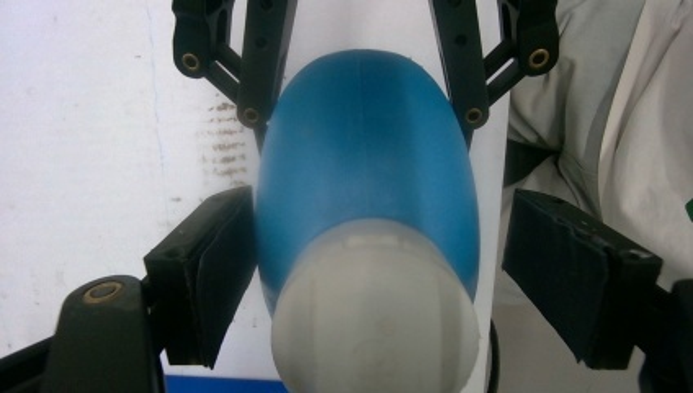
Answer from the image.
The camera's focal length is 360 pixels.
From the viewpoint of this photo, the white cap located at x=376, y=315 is 42 mm away.
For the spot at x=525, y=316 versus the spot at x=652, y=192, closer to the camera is the spot at x=652, y=192.
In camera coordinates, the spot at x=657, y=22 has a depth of 362 mm.
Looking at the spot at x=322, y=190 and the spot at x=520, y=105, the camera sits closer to the spot at x=322, y=190.
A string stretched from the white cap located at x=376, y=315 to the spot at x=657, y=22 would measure 489 mm.
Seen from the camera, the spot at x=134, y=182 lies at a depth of 317 mm.
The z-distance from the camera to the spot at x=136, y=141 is 310 mm.
